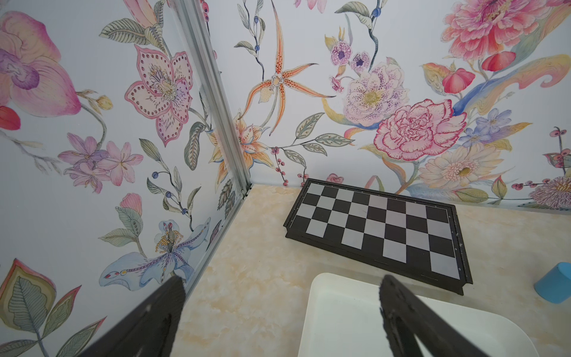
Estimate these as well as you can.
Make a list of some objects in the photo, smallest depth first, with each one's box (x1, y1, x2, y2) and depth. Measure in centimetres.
- white plastic tray: [298, 273, 539, 357], 31.5 cm
- black and white chessboard: [284, 179, 472, 295], 35.9 cm

